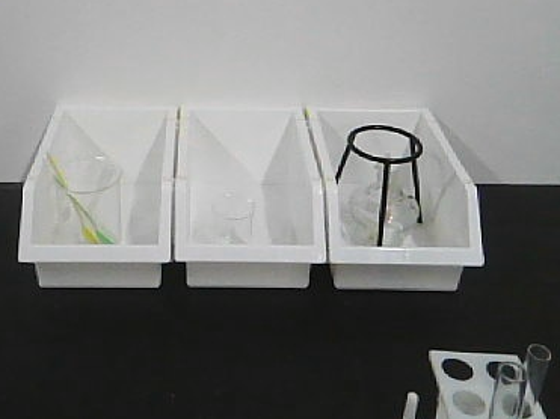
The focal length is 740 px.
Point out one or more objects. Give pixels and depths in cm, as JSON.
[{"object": "small clear glass beaker", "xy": [231, 210], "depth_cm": 90.5}, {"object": "clear glassware in right bin", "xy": [379, 208], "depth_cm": 85.6}, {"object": "black wire tripod stand", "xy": [349, 148], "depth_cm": 92.9}, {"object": "yellow green stirring stick", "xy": [91, 231], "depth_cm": 86.4}, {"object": "large clear glass beaker", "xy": [86, 189], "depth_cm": 95.0}]
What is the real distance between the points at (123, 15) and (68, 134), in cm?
16.8
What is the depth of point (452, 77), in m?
0.925
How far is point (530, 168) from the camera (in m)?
0.983
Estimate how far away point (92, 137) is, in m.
0.944
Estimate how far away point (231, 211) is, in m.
0.903
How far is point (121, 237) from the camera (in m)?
0.870
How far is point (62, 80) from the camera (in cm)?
92.2
